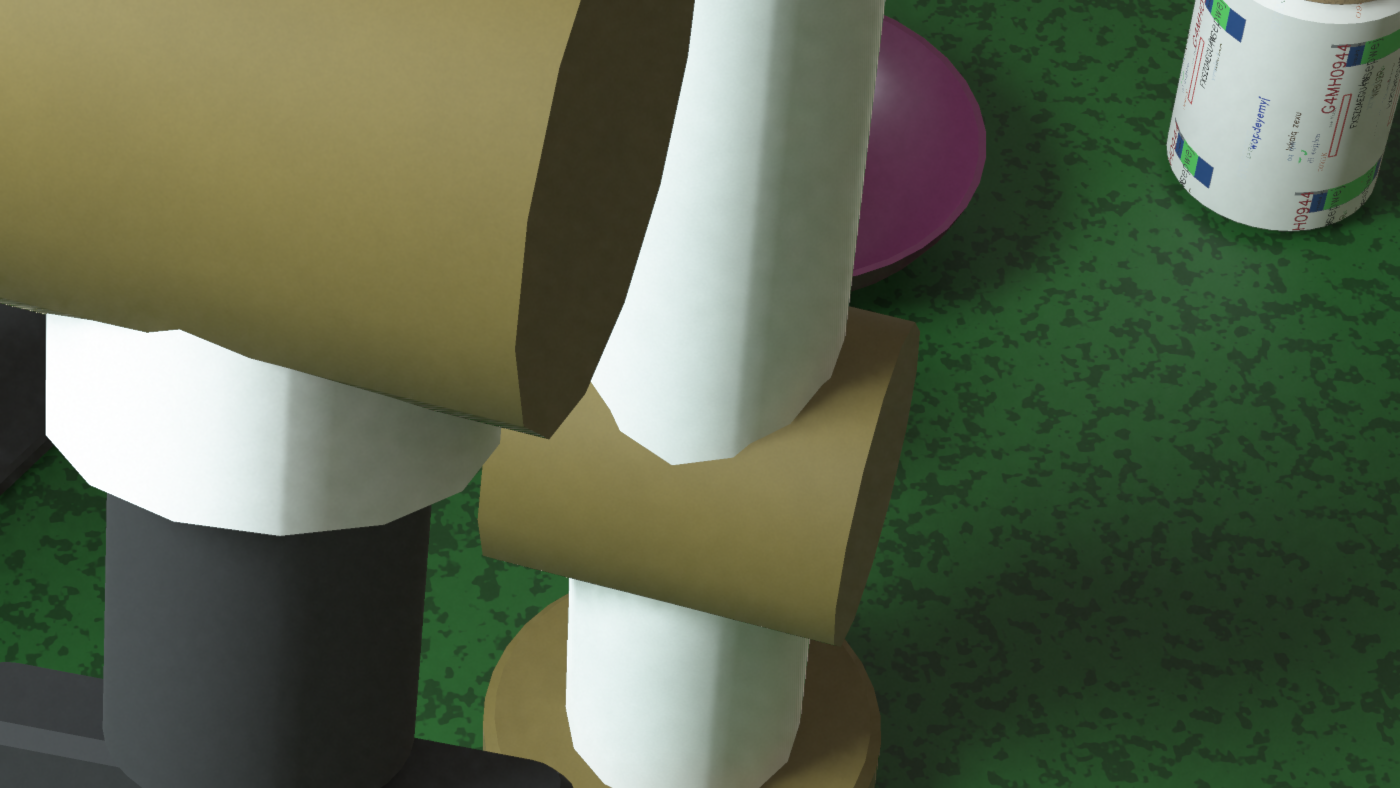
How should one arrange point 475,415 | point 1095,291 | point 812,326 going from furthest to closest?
point 1095,291, point 812,326, point 475,415

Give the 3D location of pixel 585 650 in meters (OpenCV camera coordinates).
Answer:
(-0.038, 0.085, 1.119)

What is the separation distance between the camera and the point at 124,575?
60.3 centimetres

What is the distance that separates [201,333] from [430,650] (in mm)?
691

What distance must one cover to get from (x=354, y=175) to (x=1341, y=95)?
0.885 m

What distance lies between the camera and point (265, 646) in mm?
596

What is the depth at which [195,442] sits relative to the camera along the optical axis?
1.849 feet

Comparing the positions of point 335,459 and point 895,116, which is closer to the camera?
point 335,459

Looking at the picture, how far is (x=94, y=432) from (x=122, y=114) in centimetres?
7.1

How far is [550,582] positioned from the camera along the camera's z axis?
1.260 meters

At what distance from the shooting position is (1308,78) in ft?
4.383

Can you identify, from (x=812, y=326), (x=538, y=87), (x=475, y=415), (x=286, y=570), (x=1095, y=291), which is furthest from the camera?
(x=1095, y=291)

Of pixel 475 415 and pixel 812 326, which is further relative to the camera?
pixel 812 326

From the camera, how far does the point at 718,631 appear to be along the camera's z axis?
3.541ft

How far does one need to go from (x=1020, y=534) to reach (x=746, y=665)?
8.60 inches

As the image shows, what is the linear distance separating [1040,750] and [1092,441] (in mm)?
154

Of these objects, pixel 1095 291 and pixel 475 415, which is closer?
pixel 475 415

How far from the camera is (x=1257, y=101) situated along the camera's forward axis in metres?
1.352

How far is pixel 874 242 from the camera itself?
1.381 meters

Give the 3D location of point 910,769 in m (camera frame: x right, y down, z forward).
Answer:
(0.075, 0.134, 1.209)

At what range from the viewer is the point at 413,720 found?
2.083ft

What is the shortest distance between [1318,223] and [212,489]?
90.0 cm

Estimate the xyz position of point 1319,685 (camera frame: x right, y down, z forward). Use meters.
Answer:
(0.228, 0.107, 1.244)
